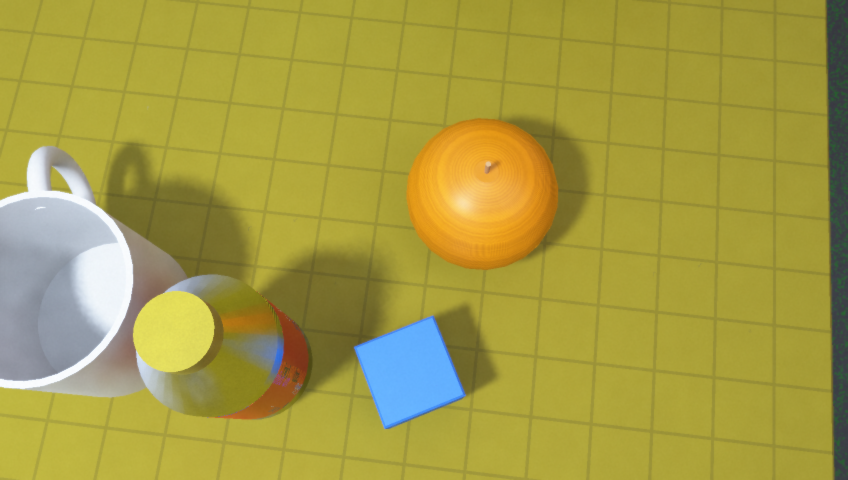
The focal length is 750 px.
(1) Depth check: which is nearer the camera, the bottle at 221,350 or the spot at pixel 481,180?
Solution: The bottle at 221,350.
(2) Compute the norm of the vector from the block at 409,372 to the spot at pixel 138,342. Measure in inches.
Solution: ~5.4 in.
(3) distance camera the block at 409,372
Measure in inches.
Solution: ~14.5 in.
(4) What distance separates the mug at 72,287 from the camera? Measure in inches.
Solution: ~16.5 in.
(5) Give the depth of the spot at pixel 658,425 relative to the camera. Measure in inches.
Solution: ~15.8 in.
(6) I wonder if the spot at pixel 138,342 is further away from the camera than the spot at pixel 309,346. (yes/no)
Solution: No.
